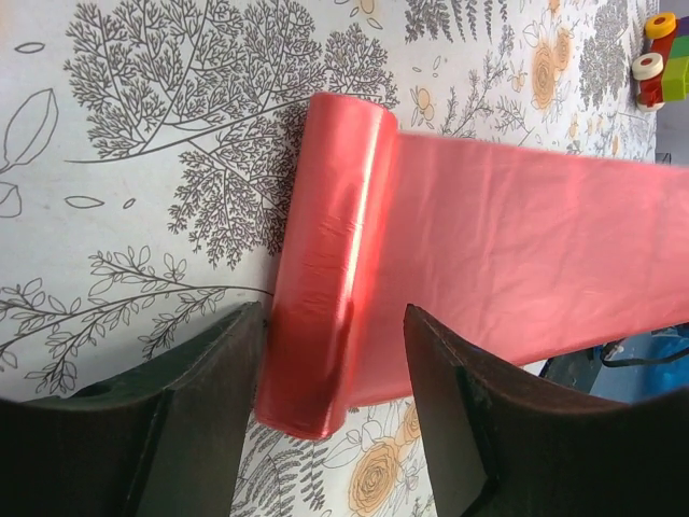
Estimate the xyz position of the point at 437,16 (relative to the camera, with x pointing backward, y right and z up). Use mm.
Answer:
(-207, 50, 122)

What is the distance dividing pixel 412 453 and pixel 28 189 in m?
0.223

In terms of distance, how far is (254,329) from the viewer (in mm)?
138

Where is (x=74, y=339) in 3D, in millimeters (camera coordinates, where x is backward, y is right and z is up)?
(-113, -71, -21)

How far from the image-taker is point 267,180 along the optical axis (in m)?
0.150

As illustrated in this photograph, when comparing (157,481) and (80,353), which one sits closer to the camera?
(157,481)

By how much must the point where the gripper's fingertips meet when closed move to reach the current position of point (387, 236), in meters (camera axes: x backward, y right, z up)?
(-0.037, 0.024, 0.029)

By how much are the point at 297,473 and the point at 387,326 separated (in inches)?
2.87

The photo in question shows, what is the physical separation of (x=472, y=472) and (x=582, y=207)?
20.3 centimetres

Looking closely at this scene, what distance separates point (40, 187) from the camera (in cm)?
10.4

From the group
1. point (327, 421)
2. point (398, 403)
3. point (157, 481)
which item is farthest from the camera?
point (398, 403)

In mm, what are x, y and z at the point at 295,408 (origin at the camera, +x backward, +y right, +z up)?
(-149, -14, -52)

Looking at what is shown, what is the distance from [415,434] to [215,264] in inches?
6.44

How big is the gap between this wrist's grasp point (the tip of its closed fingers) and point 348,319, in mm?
7

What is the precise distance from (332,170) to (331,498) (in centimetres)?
15.0

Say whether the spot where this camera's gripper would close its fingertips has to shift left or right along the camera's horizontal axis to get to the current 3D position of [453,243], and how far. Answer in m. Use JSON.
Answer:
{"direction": "right", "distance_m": 0.058}

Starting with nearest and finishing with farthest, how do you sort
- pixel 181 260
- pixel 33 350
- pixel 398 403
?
pixel 33 350, pixel 181 260, pixel 398 403

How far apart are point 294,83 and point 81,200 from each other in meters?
0.083

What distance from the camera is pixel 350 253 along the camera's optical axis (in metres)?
0.150

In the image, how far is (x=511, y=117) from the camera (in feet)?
0.902

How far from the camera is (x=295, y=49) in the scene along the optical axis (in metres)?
0.152

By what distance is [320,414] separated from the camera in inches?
5.95

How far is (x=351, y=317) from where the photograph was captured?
0.155 m

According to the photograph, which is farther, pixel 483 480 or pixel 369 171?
pixel 369 171

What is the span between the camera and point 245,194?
14.5cm

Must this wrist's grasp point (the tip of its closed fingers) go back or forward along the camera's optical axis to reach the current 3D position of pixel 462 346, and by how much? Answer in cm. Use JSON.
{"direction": "back", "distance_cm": 4.6}

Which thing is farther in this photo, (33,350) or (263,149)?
(263,149)
